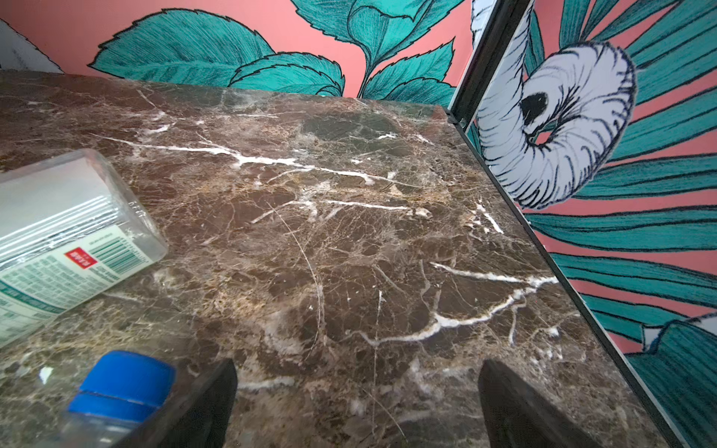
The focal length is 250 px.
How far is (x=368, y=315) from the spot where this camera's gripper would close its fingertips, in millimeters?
85

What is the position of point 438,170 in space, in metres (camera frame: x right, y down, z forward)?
(0.097, -0.067, 0.296)

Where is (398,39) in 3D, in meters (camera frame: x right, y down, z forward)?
(0.063, -0.260, 0.364)

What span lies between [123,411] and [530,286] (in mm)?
269

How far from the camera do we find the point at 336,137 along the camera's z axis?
0.303 metres

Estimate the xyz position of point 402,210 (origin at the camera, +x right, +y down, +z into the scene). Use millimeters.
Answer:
(46, -19, 246)

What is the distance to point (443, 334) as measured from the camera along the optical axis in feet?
0.583

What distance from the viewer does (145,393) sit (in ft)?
0.345

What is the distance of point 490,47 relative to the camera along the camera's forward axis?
14.60 inches

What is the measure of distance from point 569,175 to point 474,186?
0.351 ft

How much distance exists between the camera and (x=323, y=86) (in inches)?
15.53

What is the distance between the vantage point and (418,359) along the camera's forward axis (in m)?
0.165

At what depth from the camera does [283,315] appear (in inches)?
6.67

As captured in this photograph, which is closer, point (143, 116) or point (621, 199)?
point (621, 199)

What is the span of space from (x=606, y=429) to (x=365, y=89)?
43.8 cm

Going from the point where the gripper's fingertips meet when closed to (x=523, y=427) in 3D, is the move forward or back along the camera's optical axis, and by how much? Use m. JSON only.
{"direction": "back", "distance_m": 0.028}

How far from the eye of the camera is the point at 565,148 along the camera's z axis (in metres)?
0.287

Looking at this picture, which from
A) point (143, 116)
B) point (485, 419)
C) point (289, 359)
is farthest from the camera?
point (143, 116)

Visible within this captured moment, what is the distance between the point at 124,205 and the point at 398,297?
0.175 metres

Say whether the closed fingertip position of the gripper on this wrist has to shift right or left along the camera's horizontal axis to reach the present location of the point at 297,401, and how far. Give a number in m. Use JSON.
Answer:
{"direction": "left", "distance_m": 0.032}

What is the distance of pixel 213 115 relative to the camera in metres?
0.293

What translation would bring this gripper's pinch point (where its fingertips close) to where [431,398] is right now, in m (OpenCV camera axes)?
(0.047, 0.045, 0.058)

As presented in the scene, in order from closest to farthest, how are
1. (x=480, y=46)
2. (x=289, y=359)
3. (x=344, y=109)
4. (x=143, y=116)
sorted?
(x=289, y=359), (x=143, y=116), (x=344, y=109), (x=480, y=46)

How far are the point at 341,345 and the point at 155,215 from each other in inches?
6.91

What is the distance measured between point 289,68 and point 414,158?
0.231 metres

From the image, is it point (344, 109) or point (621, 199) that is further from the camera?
point (344, 109)

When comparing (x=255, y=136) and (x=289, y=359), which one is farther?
(x=255, y=136)
